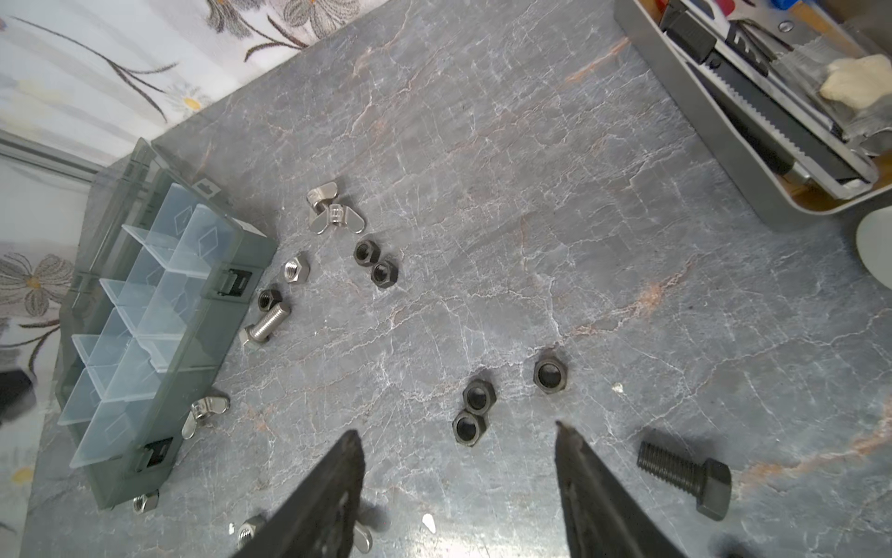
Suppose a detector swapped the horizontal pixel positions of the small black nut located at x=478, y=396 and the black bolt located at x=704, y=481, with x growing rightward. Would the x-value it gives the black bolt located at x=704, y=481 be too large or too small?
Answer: too small
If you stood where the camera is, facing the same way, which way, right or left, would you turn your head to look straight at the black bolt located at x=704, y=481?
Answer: right
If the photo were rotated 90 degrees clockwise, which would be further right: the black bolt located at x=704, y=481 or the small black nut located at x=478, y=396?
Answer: the small black nut
